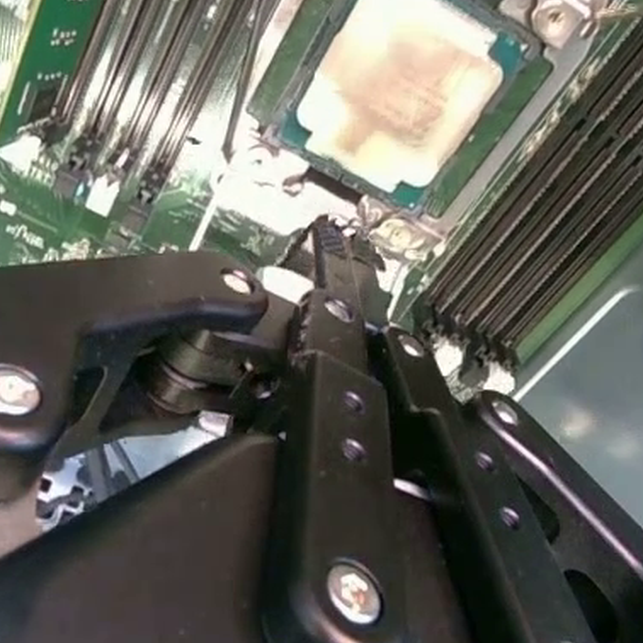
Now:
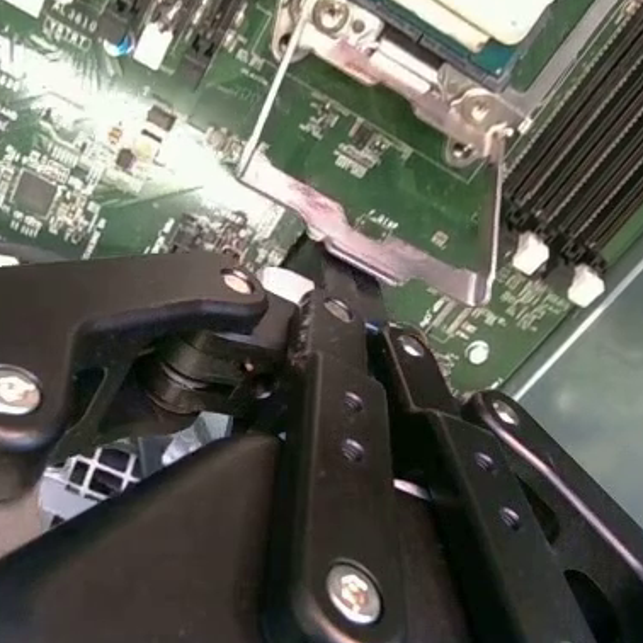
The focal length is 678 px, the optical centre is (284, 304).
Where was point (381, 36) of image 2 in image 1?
[305, 177]
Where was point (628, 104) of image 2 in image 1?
[534, 228]
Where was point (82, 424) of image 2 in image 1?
on the gripper
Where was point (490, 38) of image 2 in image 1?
[401, 181]
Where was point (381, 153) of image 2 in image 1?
hidden
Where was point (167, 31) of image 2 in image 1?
[114, 183]
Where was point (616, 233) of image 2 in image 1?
[531, 332]
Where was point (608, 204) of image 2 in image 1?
[521, 309]
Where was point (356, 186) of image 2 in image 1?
hidden
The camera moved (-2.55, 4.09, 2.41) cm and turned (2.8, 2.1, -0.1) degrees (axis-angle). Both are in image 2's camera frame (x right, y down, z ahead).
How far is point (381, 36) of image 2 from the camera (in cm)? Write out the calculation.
Same point in image 1: (305, 177)
Lens distortion: small
With the camera's turn undone = (305, 177) rotated by (-2.8, -2.1, 0.1) degrees = (280, 211)
Parallax in y = 211 − 36 = 175 px
Pixels from centre = 211 − 304 = -93 px
Depth = (focal length × move down − pixels from centre × move ahead) / parallax = (678 × 4.09 − (-93) × 2.41) / 175 = (2773.02 − (-224.13)) / 175 = 2997.15 / 175 = 17.1 cm
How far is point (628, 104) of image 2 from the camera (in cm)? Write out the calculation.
Same point in image 1: (534, 228)
Lens distortion: small
With the camera's turn undone = (534, 228) rotated by (-2.8, -2.1, 0.1) degrees = (505, 263)
Parallax in y = 263 − 104 = 159 px
Pixels from centre = 263 − 304 = -41 px
Depth = (focal length × move down − pixels from centre × move ahead) / parallax = (678 × 4.09 − (-41) × 2.41) / 159 = (2773.02 − (-98.81)) / 159 = 2871.83 / 159 = 18.1 cm
